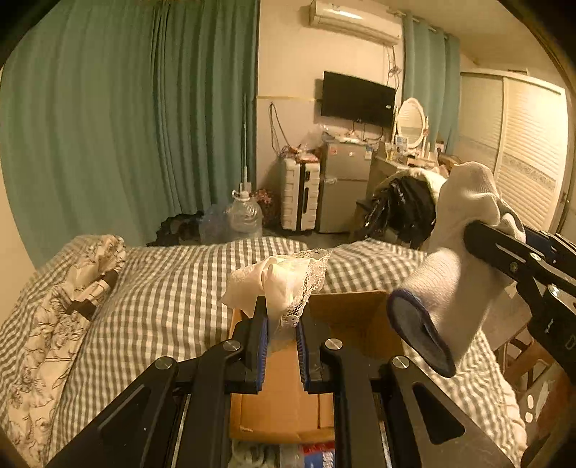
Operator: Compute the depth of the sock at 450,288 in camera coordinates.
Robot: 70 mm
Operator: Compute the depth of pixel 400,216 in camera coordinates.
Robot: 1087 mm
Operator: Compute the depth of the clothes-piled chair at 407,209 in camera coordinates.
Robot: 1030 mm
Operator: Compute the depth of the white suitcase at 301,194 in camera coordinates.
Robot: 1676 mm
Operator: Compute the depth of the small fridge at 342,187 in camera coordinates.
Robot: 1714 mm
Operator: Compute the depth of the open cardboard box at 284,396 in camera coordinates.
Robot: 276 mm
